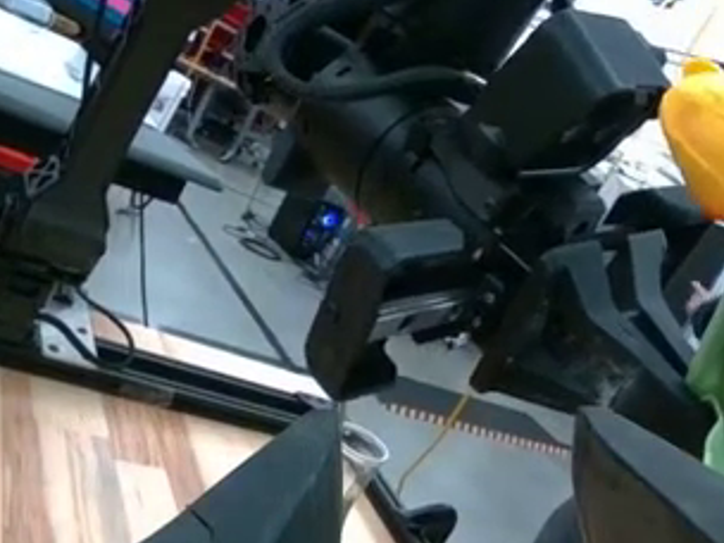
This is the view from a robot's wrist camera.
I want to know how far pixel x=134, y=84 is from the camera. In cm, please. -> 59.0 cm
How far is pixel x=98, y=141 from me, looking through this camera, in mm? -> 607 mm
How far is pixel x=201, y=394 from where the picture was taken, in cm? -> 77.6 cm
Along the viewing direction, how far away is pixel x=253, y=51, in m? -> 0.366 m
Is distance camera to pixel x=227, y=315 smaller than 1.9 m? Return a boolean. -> false
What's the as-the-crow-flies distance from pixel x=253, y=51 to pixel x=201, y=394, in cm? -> 48.1 cm
